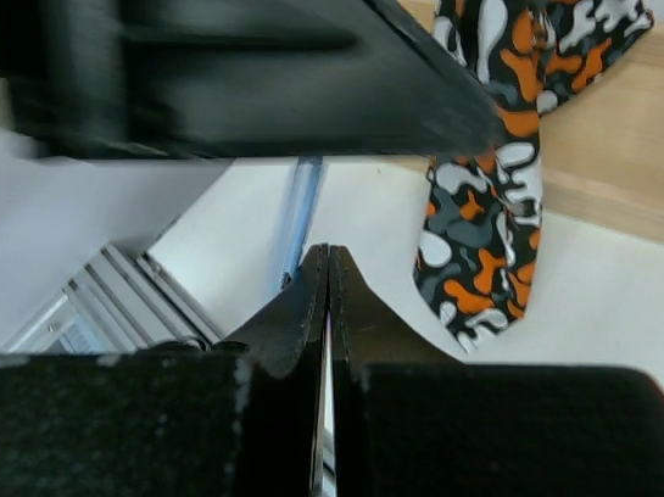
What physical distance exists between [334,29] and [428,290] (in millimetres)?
378

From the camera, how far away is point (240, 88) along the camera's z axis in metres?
0.103

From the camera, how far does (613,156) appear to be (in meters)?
0.483

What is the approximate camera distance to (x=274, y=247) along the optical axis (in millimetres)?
557

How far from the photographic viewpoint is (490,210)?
1.414 ft

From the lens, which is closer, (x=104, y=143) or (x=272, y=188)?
(x=104, y=143)

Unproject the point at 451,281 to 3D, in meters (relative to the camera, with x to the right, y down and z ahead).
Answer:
(0.114, 0.031, 0.450)

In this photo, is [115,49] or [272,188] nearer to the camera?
[115,49]

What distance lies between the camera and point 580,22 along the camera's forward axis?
0.519 m

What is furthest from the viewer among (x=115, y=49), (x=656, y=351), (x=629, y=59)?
(x=629, y=59)

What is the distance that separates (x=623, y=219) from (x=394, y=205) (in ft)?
0.736

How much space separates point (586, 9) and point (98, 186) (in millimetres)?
605

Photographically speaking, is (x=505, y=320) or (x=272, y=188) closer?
(x=505, y=320)

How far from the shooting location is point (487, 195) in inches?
17.03

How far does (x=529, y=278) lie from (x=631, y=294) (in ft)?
0.414

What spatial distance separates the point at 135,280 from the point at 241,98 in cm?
55.0

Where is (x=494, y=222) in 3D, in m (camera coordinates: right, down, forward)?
(0.147, -0.024, 0.429)

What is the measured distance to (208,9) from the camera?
9.9 cm

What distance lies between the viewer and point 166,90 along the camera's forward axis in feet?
0.332

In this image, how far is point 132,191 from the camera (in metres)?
0.614

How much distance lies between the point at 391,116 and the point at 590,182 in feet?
1.324

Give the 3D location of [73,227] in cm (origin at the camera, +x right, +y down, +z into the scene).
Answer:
(-32.2, -2.7, 58.6)

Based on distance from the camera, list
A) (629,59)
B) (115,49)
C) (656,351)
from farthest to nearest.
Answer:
(629,59), (656,351), (115,49)
